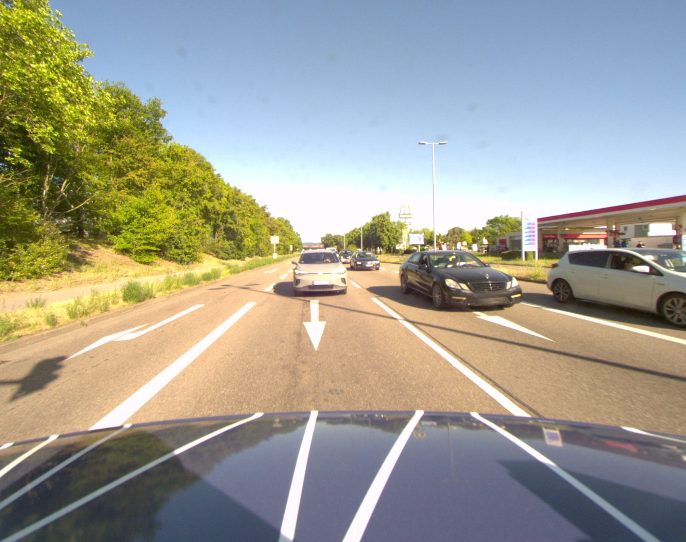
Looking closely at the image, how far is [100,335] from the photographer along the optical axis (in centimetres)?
648

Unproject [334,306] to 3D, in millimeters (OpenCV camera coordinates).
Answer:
(-338, 1051, 9556)

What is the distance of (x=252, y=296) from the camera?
1199 centimetres

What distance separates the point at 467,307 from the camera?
9019 mm

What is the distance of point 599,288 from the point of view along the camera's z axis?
25.2ft

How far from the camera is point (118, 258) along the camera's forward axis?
18.4m

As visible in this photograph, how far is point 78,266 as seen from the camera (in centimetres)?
1422

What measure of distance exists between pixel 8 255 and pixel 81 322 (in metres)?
7.47

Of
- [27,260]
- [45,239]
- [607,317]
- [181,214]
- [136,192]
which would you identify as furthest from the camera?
[181,214]

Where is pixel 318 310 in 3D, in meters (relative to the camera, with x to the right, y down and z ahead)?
(-0.74, 1.09, 8.76)

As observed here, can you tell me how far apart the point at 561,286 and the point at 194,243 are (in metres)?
23.8

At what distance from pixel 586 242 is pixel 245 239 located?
62.5m

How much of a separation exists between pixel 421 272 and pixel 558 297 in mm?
3520

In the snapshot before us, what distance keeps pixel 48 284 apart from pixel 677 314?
59.9 ft

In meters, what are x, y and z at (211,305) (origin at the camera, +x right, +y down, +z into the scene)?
(-4.38, 1.14, 9.93)

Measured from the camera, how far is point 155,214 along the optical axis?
20.2 m

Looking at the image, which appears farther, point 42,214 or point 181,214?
point 181,214

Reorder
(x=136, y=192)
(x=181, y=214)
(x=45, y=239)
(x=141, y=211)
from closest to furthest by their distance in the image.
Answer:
(x=45, y=239) < (x=141, y=211) < (x=136, y=192) < (x=181, y=214)

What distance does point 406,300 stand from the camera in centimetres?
1033

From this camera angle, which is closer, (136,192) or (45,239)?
(45,239)

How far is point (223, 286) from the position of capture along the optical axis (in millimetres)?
15923

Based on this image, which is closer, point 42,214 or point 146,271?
point 42,214

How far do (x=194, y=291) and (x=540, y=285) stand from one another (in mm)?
14593
